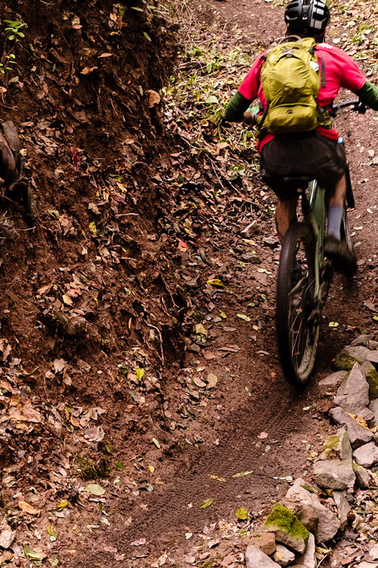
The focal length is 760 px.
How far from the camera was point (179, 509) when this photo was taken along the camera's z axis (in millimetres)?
5086

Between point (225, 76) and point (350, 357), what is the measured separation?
4837 mm

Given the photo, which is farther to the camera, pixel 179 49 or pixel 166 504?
pixel 179 49

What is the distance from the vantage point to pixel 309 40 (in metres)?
5.72

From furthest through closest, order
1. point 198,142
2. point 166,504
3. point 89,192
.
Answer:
point 198,142
point 89,192
point 166,504

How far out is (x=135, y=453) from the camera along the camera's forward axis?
5.34 metres

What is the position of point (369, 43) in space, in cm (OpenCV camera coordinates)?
(250, -334, 1045)

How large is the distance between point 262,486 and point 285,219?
79.8 inches

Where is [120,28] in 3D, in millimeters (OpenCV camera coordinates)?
(-645, -2400, 6921)

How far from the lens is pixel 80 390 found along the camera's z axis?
525 centimetres

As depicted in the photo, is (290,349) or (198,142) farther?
(198,142)

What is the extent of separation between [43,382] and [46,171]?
1.63 meters

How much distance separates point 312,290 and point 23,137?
2.55 metres

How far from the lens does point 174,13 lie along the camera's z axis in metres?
11.2

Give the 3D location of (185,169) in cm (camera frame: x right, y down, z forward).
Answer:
(-4, -120, 784)

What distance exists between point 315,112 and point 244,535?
288cm

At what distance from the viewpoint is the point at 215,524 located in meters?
4.95

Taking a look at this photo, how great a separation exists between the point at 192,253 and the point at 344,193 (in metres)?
1.56

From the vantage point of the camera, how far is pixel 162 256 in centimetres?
659

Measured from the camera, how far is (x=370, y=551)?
15.4ft

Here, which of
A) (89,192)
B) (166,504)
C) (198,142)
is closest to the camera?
(166,504)

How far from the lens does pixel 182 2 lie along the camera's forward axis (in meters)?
11.9
